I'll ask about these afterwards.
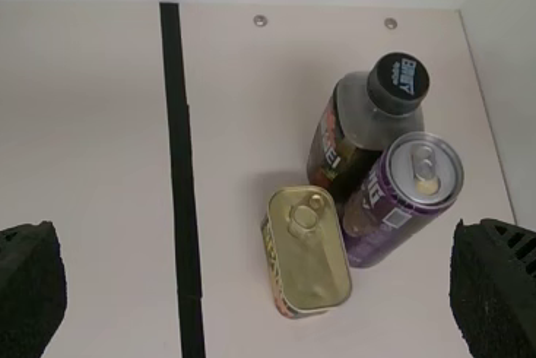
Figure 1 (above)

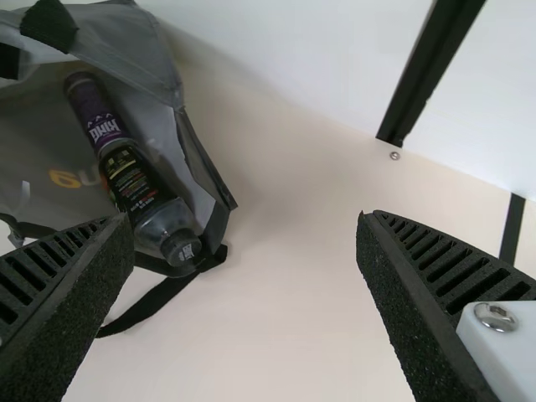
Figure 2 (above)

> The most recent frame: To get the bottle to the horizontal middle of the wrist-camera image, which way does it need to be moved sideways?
right
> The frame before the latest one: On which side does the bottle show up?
right
